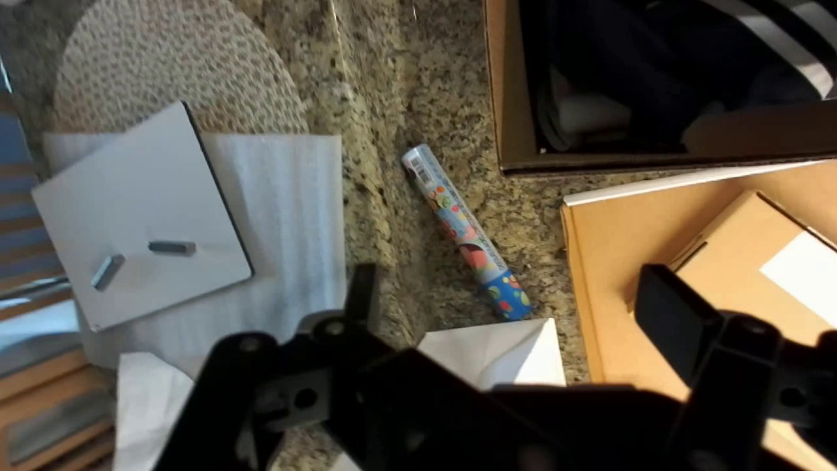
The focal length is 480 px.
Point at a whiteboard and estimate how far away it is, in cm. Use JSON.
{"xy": [144, 216], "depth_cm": 57.3}
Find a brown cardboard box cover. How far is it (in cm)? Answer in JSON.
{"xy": [592, 275], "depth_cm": 52.5}
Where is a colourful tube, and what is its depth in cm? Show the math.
Pixel: (467, 231)
Edge pixels: (410, 149), (522, 319)
Span in the image = sqrt((522 - 410)^2 + (319 - 149)^2) = 204 px
True span ≈ 23.0 cm
Distance = focal length * true span / span in the image = 480 * 23.0 / 204 = 54.1 cm
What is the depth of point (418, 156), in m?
0.545
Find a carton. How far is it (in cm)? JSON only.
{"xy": [745, 261], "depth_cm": 44.9}
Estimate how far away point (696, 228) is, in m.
0.480
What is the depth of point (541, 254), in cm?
54.1
